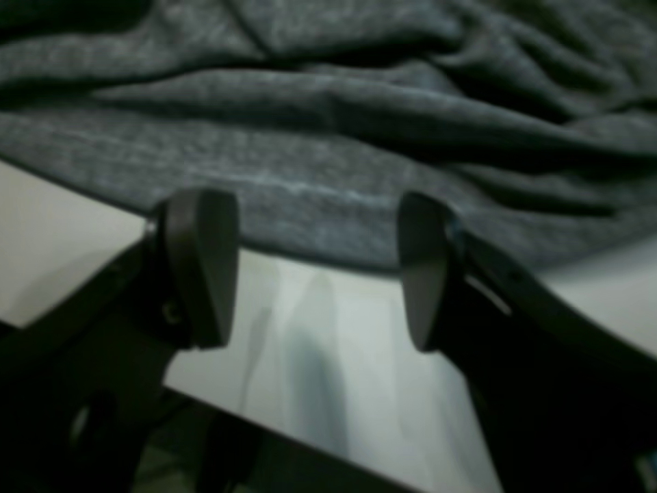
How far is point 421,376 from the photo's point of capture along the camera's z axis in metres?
0.147

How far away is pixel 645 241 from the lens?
15.1cm

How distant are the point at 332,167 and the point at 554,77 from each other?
99 mm

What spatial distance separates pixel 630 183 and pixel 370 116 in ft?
0.349

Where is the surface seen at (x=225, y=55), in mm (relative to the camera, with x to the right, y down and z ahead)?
(-46, -84, 164)

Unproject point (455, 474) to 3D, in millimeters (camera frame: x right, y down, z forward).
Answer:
(48, 86, 143)

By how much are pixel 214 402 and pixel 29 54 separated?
0.180 metres

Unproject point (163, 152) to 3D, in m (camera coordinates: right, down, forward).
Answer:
(-0.075, -0.043, 0.168)

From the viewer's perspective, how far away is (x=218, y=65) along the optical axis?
0.167 m

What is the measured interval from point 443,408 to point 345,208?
8.7cm

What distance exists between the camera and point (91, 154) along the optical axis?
166 millimetres

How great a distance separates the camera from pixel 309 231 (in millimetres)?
156

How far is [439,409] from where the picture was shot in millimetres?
145

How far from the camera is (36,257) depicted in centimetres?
16.0

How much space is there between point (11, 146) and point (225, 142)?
101 mm

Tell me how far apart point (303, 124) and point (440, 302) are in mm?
111

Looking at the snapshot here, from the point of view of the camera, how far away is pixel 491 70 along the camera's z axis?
0.509 feet

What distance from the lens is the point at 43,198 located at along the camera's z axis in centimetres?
16.3
